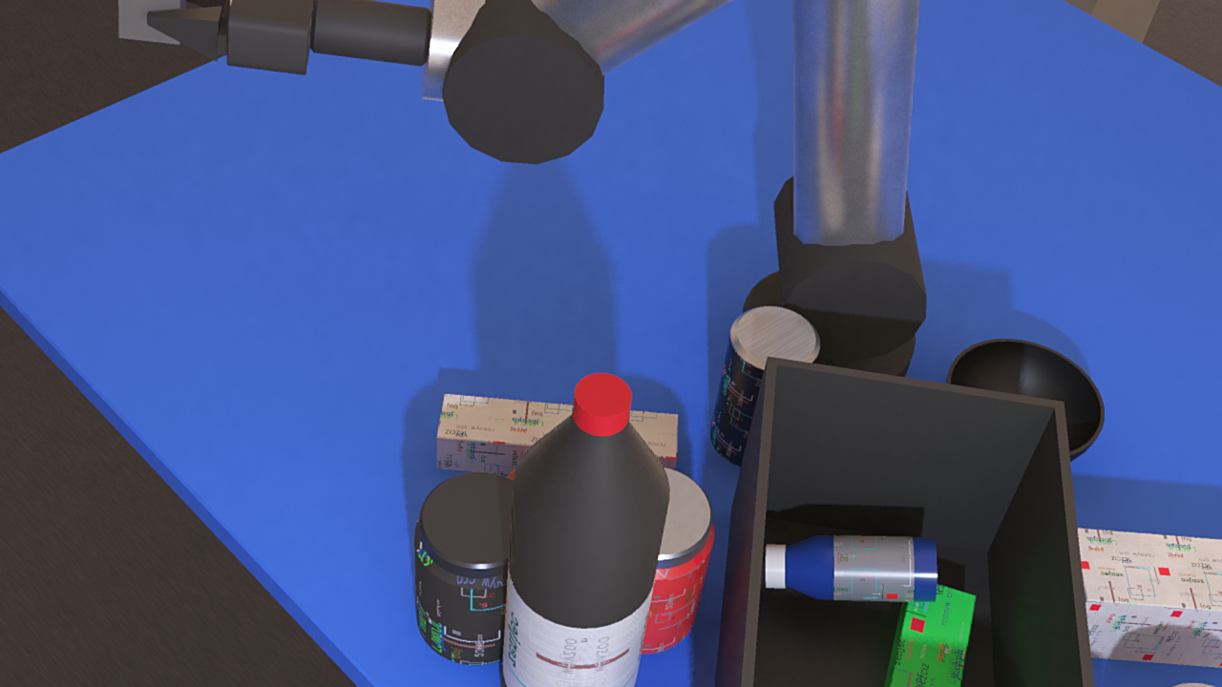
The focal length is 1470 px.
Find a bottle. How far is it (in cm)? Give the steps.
Location: (856, 568)
Endpoints: (850, 599), (851, 536)
Span in the image = sqrt((851 - 850)^2 + (599 - 536)^2) = 63 px
Physical span ≈ 4.3 cm
Distance = focal length * physical span / span in the image = 1470 * 4.3 / 63 = 100.3 cm
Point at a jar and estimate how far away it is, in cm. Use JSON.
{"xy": [464, 567], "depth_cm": 92.0}
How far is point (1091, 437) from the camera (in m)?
1.140
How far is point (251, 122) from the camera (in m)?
1.374
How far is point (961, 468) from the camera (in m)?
1.037
